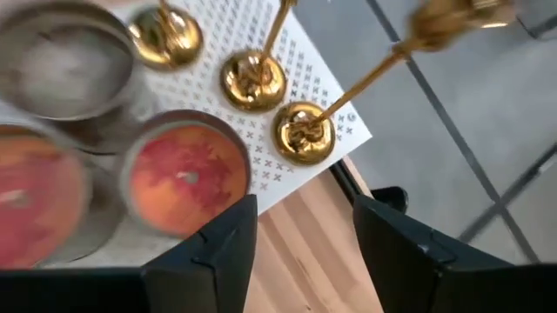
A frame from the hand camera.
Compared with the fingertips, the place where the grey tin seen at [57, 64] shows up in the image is higher.
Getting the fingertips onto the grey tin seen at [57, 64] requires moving 5.7 inches to the left, 1.9 inches up and 3.1 inches forward.
